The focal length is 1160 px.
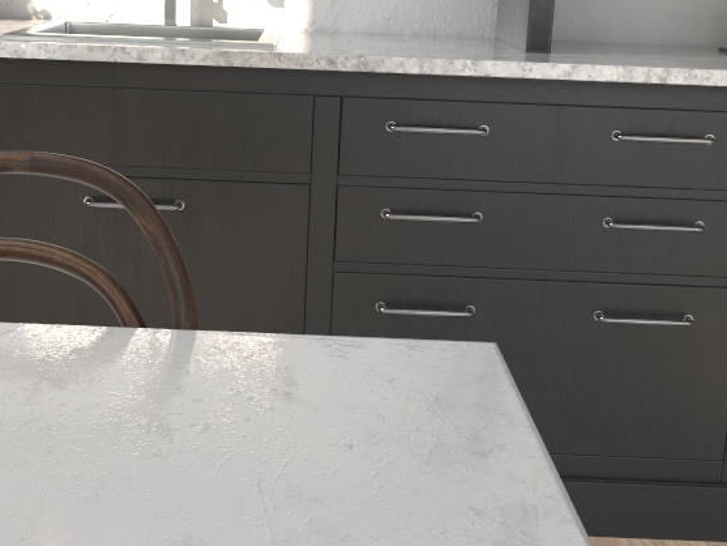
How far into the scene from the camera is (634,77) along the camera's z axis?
214 centimetres

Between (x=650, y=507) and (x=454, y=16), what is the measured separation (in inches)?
46.4

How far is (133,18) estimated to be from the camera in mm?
2688

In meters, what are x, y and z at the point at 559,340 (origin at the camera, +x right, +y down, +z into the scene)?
(0.38, 0.13, 2.30)

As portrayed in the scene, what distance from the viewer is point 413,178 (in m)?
2.20

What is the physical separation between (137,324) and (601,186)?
4.34 feet

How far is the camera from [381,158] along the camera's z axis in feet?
7.18

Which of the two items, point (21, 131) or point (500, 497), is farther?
point (21, 131)

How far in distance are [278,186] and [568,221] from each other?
558mm

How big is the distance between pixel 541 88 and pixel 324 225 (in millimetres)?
481

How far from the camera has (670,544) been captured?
7.85 ft

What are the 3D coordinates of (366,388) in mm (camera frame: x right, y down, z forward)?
(2, 95, 960)

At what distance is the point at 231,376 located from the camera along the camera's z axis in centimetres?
97

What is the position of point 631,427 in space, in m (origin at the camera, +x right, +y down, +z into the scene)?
(0.53, 0.31, 2.36)

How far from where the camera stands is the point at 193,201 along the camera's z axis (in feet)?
7.20

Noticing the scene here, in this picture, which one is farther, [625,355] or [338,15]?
[338,15]

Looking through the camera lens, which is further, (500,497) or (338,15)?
(338,15)

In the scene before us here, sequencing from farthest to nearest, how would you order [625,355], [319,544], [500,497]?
[625,355] → [500,497] → [319,544]

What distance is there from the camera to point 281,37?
246 centimetres

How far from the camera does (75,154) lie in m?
2.16

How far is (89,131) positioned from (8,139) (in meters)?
0.15

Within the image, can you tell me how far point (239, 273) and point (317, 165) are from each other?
0.86 ft

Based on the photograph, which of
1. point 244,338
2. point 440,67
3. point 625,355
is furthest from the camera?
point 625,355
